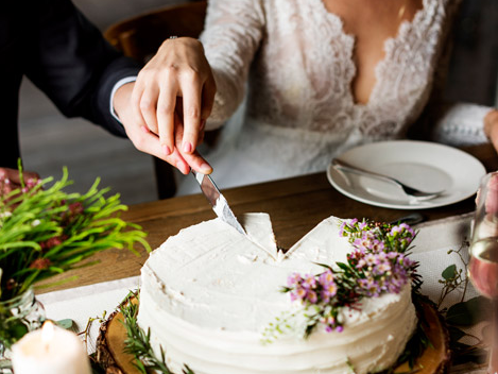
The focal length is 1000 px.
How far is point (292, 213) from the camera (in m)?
1.215
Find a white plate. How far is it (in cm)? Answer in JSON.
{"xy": [410, 172], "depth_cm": 131.8}
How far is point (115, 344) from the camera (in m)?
0.950
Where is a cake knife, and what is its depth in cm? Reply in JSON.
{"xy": [218, 201], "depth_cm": 104.4}
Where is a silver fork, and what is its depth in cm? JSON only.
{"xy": [387, 179], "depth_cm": 128.2}
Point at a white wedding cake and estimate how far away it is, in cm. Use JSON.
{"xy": [249, 296], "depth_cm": 90.3}
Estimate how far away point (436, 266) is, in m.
1.100
